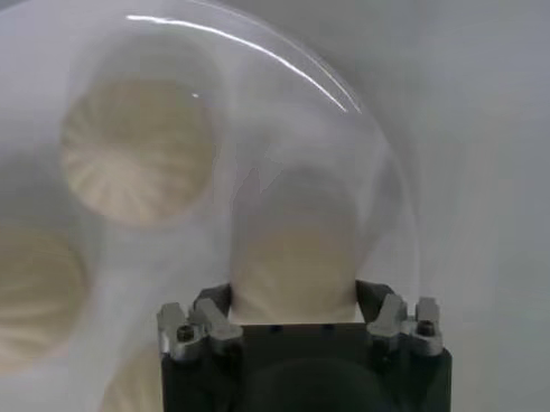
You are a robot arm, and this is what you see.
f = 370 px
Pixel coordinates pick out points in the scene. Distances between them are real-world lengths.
Prompt: Length of the straight line joining the point at 399,367 and the point at 383,30?
Response: About 20.8cm.

Prompt: Which is at a greater distance from the camera, the point at 383,30 or the point at 118,114?
Response: That's the point at 383,30.

Prompt: How far is the point at 385,113 from where the picture was taken?
Response: It's about 24.8cm away.

Prompt: From this vantage point, how far off is the point at 216,120?
Response: Depth: 22.7cm.

Prompt: Where along the depth axis is the point at 537,271, counting from the camera?
Response: 27.5cm from the camera.

Prompt: Find out if the point at 399,367 is farther than 7.1cm from the camera
(yes/no)
Response: Yes.

